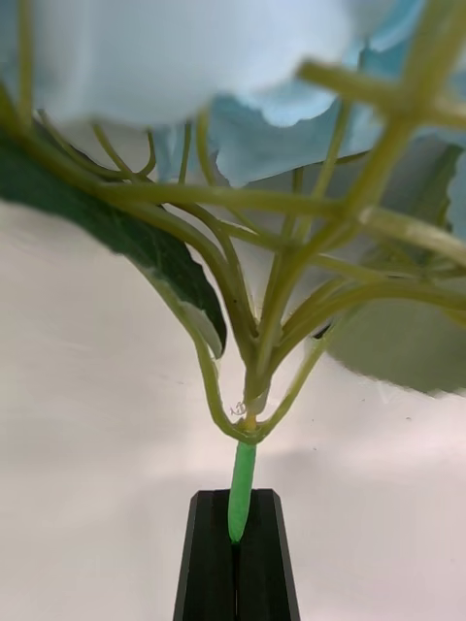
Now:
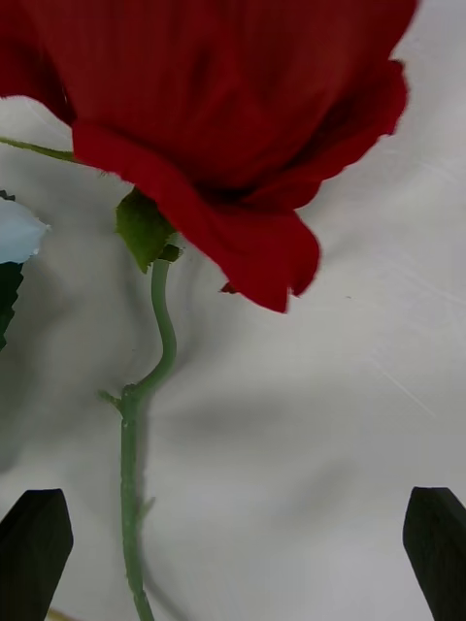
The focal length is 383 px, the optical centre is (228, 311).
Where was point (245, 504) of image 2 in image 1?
[21, 296]
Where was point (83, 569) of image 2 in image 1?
out of view
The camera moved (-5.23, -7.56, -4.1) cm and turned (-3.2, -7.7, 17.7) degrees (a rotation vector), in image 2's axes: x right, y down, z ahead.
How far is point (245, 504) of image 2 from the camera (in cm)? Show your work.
Same point in image 1: (21, 296)
Lens distortion: small
Corrected for the turn = (21, 296) rotated by (3.2, 7.7, -17.7) degrees = (84, 329)
Shift in y = 329 − 504 = -175 px
Pixels from centre = 329 − 311 = 18 px
Depth = (focal length × move down − pixels from centre × move ahead) / shift = (383 × (-7.56) − 18 × (-4.1)) / (-175) = (-2895.48 − (-73.8)) / (-175) = -2821.68 / (-175) = 16.1 cm
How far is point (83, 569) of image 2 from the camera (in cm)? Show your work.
Same point in image 1: out of view, so can't triangulate
Depth by eye ≈ 18.0 cm
